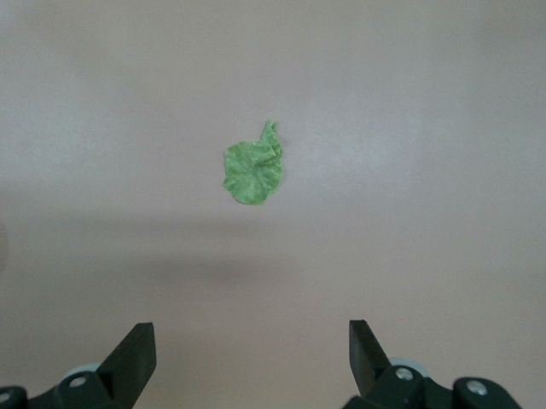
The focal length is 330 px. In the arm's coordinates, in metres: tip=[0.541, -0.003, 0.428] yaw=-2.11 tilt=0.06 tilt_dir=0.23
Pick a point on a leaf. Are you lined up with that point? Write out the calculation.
Leaf: at (252, 164)
Going straight down, the gripper lands at: (276, 220)
Gap right in the image ≈ -0.039 m
Gap up in the image ≈ 0.101 m
Image right, in the arm's axes = (cos(yaw), sin(yaw)) = (cos(-2.11), sin(-2.11)) = (-0.513, -0.858)
Image up, in the arm's axes = (-sin(yaw), cos(yaw)) = (0.858, -0.513)
Move = gap right * image right + gap up * image up = -0.039 * (-0.513, -0.858) + 0.101 * (0.858, -0.513) = (0.107, -0.018) m
Goal = tip + move = (0.541, -0.003) + (0.107, -0.018) = (0.648, -0.021) m
Length of the move = sqrt(0.107^2 + (-0.018)^2) = 0.109 m
Lined up (within 0.02 m)? 0.109 >= 0.02, so no
